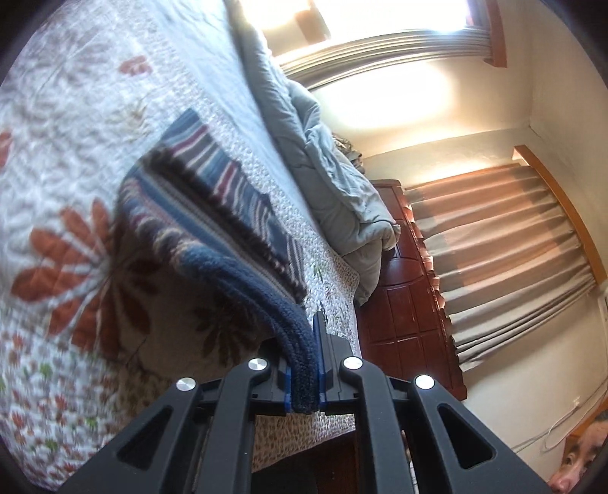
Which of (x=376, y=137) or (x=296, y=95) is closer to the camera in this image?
(x=296, y=95)

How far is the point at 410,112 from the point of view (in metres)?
1.76

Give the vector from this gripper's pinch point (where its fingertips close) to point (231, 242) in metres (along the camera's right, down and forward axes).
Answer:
(-0.131, -0.066, 0.281)

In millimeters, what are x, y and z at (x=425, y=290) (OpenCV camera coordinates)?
(784, 204, 1359)

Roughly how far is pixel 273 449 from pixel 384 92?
234.3cm

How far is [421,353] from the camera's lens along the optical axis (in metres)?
1.16

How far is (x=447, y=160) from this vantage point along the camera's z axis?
1.84 meters

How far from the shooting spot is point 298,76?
1378 mm

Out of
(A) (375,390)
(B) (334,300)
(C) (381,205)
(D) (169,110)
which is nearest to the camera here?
(A) (375,390)

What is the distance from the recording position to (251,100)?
787 mm

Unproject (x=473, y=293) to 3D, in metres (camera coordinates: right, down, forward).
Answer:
(1.058, 0.213, 1.164)

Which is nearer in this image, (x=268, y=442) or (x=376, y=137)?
(x=268, y=442)

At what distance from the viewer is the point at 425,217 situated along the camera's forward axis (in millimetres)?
1601

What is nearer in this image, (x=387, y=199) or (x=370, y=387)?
(x=370, y=387)

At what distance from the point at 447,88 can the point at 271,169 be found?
2.08 meters

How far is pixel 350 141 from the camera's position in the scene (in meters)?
2.09

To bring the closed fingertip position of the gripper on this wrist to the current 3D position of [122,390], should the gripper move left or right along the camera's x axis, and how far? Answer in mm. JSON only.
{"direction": "left", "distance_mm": 180}

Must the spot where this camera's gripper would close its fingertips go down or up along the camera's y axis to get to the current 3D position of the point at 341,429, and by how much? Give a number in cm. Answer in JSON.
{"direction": "down", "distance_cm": 56.0}

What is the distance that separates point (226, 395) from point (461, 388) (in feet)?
4.80

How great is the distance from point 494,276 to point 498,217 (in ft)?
1.60

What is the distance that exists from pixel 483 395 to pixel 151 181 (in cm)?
174.7

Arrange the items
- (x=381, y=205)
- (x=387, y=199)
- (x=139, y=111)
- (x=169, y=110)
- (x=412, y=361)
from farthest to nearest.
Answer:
(x=387, y=199)
(x=381, y=205)
(x=412, y=361)
(x=169, y=110)
(x=139, y=111)

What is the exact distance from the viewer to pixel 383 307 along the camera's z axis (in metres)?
1.35

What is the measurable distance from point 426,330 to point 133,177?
4.868ft

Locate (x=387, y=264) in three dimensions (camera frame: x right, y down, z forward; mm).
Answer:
(557, 36, 1491)

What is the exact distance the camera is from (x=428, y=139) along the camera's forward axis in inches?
80.16

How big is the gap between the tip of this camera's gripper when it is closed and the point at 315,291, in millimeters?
658
